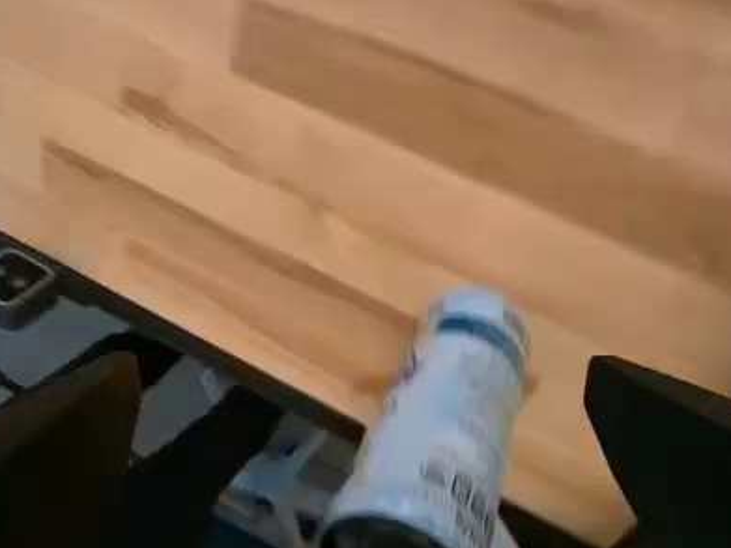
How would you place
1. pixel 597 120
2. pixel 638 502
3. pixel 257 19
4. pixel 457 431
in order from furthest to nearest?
pixel 257 19
pixel 597 120
pixel 457 431
pixel 638 502

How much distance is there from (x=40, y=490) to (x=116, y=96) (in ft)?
1.034

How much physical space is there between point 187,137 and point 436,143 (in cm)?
14.2

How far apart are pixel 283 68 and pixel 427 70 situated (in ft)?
0.239

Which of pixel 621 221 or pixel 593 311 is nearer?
pixel 621 221

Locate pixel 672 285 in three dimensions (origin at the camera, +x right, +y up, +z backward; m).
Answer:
(0.142, -0.005, -0.292)

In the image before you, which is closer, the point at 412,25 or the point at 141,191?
the point at 412,25

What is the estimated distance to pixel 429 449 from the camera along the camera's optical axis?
224 mm

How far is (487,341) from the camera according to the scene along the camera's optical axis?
290mm

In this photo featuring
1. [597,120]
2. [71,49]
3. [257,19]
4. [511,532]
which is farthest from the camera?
[511,532]

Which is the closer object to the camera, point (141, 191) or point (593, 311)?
point (593, 311)

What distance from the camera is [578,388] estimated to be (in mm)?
333

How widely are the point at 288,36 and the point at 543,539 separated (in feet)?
1.112

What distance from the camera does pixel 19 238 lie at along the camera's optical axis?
1.393ft

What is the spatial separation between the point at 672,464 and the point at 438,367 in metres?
0.176

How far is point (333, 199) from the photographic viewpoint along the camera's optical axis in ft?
1.069

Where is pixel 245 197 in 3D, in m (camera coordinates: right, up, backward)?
(-0.069, 0.044, -0.344)

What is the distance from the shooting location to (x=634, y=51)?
250 mm

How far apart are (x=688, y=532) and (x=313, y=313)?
293mm

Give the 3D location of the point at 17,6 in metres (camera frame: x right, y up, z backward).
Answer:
(-0.200, 0.154, -0.331)

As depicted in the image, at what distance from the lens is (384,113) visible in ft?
0.967

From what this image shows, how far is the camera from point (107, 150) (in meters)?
0.360

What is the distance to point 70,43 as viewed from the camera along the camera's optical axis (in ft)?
1.089
